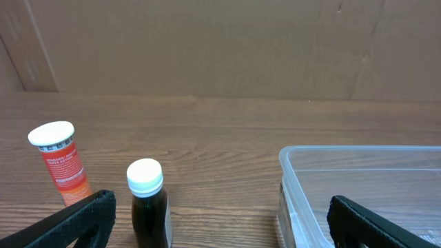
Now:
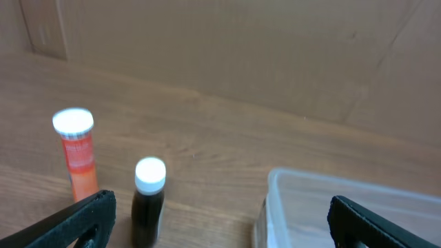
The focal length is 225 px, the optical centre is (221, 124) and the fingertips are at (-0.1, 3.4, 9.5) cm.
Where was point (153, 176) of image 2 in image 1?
[147, 175]
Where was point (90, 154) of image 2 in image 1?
[79, 167]
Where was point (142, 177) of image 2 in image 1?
[135, 178]
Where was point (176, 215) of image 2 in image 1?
[187, 221]
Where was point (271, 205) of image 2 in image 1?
[289, 188]
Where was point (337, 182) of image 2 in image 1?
[357, 149]
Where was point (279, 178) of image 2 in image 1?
[291, 155]
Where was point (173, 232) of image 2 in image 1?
[187, 239]
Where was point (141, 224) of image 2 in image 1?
[146, 235]
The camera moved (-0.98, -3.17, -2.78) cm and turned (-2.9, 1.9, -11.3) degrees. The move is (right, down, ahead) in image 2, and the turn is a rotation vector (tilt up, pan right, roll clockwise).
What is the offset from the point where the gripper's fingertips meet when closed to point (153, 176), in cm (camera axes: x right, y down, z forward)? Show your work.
In image 1: (147, 175)
Lens distortion: small
Corrected for the turn = (147, 175) rotated by (2.9, -1.9, 11.3) degrees = (132, 148)
Shift in y = 148 − 176 = -28 px
Pixels from centre = 148 − 124 = 24 px
Depth = (focal length × move down − pixels from centre × move ahead) ÷ shift = (225 × (-3.17) − 24 × (-2.78)) ÷ (-28) = (-713.25 − (-66.72)) ÷ (-28) = -646.53 ÷ (-28) = 23.1 cm
Right of the camera = (x − centre x) × depth ÷ focal length = (153 − 221) × 23.1 ÷ 225 = -7.0 cm
Down from the camera = (y − centre y) × depth ÷ focal length = (176 − 124) × 23.1 ÷ 225 = 5.3 cm
Offset = (right, down, depth) − fingertips = (-7.0, 5.3, 23.1) − (-0.1, 3.4, 9.5) = (-6.9, 1.9, 13.6) cm
Is that point where the fingertips would close? no
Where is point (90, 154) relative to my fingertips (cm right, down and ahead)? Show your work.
In image 1: (79, 167)
Lens distortion: small
Corrected for the turn = (79, 167) rotated by (2.9, -1.9, 11.3) degrees = (64, 126)
Shift in y = 126 − 154 = -28 px
Pixels from centre = 126 − 124 = 2 px
Depth = (focal length × move down − pixels from centre × move ahead) ÷ shift = (225 × (-3.17) − 2 × (-2.78)) ÷ (-28) = (-713.25 − (-5.56)) ÷ (-28) = -707.69 ÷ (-28) = 25.3 cm
Right of the camera = (x − centre x) × depth ÷ focal length = (90 − 221) × 25.3 ÷ 225 = -14.7 cm
Down from the camera = (y − centre y) × depth ÷ focal length = (154 − 124) × 25.3 ÷ 225 = 3.4 cm
Offset = (right, down, depth) − fingertips = (-14.7, 3.4, 25.3) − (-0.1, 3.4, 9.5) = (-14.6, 0.0, 15.8) cm
Is that point where the fingertips would close? no
